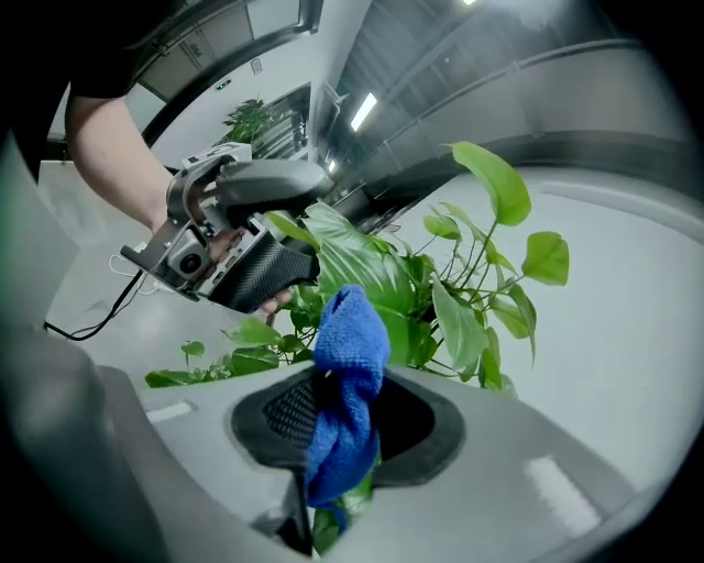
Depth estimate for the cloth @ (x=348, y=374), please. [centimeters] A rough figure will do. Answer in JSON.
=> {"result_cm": 7}
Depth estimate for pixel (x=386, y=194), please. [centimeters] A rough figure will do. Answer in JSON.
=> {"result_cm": 351}
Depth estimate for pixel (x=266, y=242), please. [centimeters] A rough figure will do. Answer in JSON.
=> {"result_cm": 17}
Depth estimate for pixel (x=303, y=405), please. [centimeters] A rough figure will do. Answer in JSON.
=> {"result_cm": 7}
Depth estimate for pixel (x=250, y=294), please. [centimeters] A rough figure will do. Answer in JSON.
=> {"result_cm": 15}
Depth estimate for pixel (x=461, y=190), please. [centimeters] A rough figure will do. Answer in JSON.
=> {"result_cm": 149}
